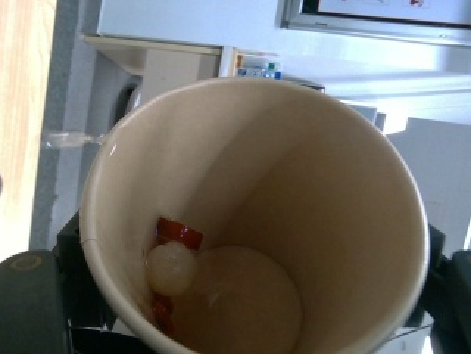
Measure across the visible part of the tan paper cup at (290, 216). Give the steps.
Real span ≈ 7.4 cm
Edges: (81, 216), (424, 216)
Apparent span = 424 - 81 = 343 px
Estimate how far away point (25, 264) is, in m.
0.07
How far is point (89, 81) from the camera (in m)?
1.61
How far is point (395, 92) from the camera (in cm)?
180.2
